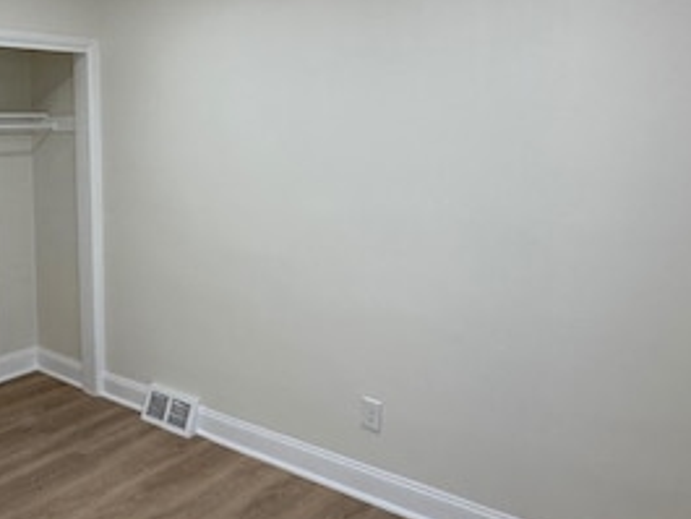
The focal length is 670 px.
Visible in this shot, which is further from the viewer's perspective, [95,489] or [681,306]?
[95,489]

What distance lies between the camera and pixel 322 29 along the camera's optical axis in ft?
9.58

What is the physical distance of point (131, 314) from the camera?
3815mm

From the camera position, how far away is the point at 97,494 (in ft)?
9.78

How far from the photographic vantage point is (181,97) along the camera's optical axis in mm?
3366

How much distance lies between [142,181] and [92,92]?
613 millimetres

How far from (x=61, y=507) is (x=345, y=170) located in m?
1.92

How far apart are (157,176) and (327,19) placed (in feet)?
4.18

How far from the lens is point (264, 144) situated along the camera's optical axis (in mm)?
3179

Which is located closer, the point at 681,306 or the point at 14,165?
the point at 681,306

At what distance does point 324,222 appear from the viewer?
3104mm

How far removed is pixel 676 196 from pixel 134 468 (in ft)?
8.13

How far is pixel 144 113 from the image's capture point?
351 centimetres

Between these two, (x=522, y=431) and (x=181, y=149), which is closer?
(x=522, y=431)

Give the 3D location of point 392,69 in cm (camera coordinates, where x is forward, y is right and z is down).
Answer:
(281, 16, -78)

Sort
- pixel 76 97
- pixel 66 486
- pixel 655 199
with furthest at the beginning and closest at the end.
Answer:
1. pixel 76 97
2. pixel 66 486
3. pixel 655 199

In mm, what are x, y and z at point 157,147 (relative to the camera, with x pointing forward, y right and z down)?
(3506, -1028, -613)

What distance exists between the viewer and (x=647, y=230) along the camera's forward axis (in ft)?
8.34

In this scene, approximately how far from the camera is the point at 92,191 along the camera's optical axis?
372 cm

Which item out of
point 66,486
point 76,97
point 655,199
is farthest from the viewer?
point 76,97

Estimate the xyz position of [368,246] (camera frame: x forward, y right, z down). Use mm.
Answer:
(3017, 59, -71)

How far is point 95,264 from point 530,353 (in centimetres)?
236

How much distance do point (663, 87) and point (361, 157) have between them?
1051 millimetres
